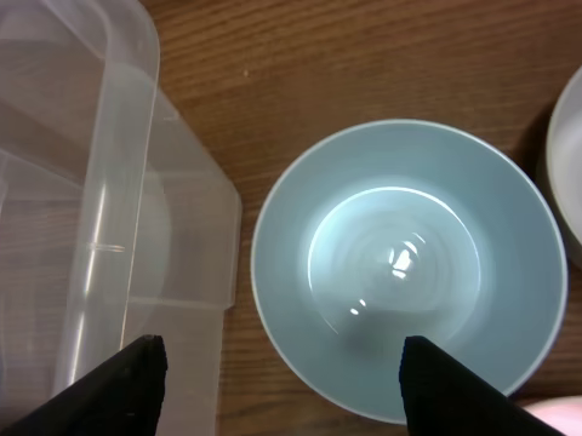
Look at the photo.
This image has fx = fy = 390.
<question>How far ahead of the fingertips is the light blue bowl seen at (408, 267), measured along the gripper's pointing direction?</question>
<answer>Roughly 9.9 cm</answer>
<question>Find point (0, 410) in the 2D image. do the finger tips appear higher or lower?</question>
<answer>Higher</answer>
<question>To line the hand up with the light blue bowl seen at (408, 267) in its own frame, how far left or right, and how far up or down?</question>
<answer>6.6 cm right, 3.5 cm down</answer>
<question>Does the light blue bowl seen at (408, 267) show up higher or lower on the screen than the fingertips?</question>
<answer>Higher</answer>
